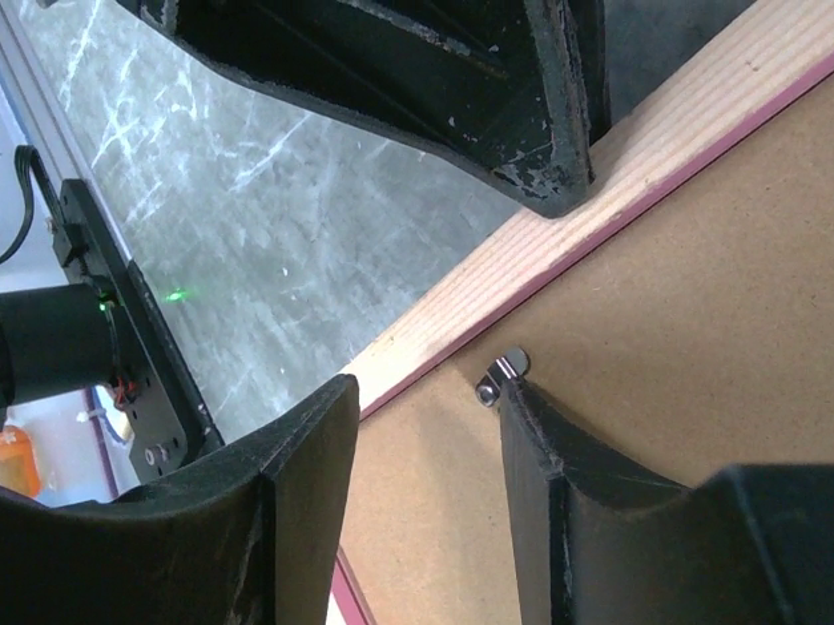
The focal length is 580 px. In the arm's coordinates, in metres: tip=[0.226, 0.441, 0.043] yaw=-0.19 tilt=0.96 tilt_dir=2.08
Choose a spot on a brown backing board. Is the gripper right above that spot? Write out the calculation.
Brown backing board: at (776, 329)
Spot straight below the gripper: (475, 374)
Error right in the picture: about 0.074 m
Error up in the picture: about 0.023 m
Picture right, in the arm's axes = (cos(yaw), sin(yaw)) = (cos(-0.19), sin(-0.19)) = (0.982, -0.189)
Picture up, in the arm's axes = (-sin(yaw), cos(yaw)) = (0.189, 0.982)
Move = error right * picture right + error up * picture up = 0.074 * (0.982, -0.189) + 0.023 * (0.189, 0.982) = (0.077, 0.009) m
Target = tip + move = (0.226, 0.441) + (0.077, 0.009) = (0.303, 0.450) m
Distance to move = sqrt(0.077^2 + 0.009^2) = 0.078 m
Lined up (within 0.02 m)? 0.078 >= 0.02, so no
